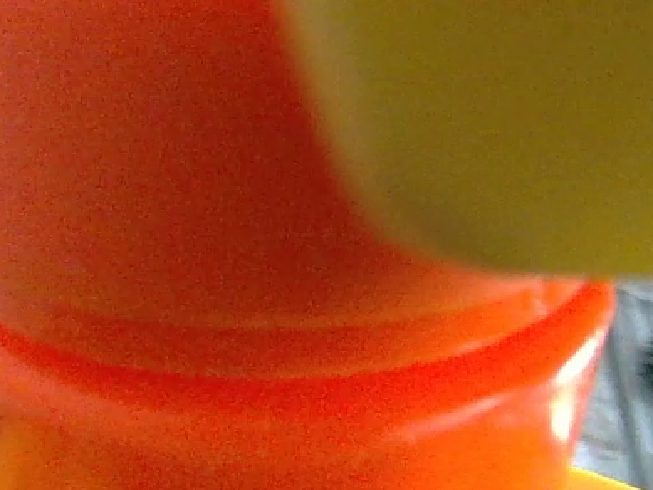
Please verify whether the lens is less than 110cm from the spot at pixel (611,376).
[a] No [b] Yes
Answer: [b]
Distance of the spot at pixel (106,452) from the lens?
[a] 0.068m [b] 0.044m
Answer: [b]
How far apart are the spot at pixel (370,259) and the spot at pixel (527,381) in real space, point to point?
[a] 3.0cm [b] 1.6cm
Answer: [b]
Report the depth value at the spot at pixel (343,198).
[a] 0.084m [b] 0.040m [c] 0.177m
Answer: [b]
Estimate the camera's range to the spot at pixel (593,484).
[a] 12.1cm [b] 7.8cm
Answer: [b]
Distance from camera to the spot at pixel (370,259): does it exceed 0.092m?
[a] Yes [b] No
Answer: [b]
